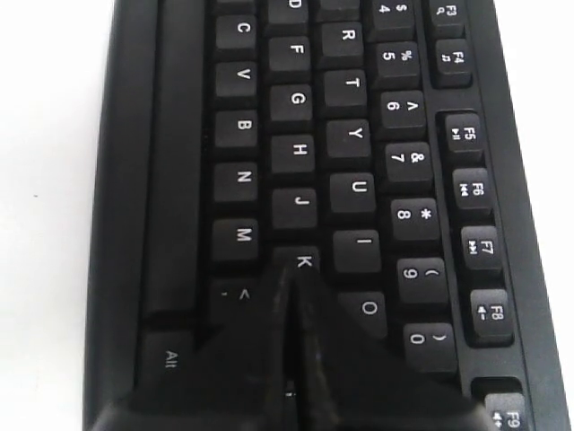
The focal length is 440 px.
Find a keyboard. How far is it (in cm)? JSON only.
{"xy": [334, 136], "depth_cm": 14.9}
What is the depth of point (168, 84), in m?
0.157
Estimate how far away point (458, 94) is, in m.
0.156
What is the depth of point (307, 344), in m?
0.078
